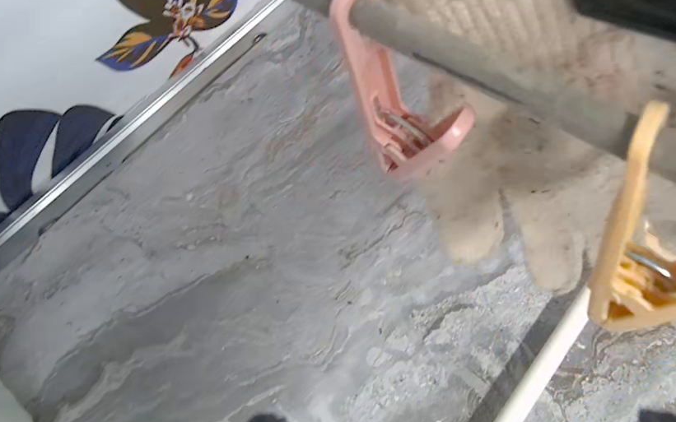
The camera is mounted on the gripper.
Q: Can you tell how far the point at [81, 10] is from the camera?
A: 0.471 meters
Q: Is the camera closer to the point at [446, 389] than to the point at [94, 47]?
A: yes
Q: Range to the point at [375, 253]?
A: 0.416 meters
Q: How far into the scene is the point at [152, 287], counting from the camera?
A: 0.455 meters
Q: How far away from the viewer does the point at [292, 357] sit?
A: 0.405 meters
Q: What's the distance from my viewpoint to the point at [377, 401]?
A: 0.378 meters
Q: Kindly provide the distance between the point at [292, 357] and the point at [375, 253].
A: 0.084 meters
